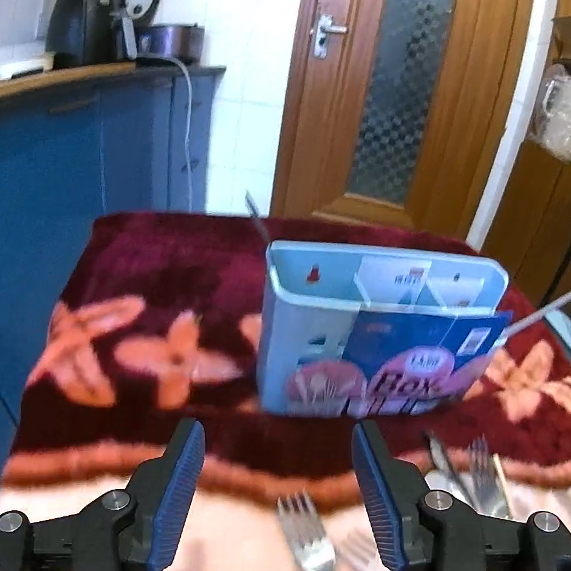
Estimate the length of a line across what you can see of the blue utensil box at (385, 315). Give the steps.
Physical span ~ 12.4 cm
Opposite edges: (378, 414), (390, 248)
Span in pixels = sqrt((390 - 378)**2 + (414 - 248)**2) = 166 px
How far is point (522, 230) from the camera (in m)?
1.029
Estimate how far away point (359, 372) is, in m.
0.239
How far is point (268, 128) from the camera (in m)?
1.352
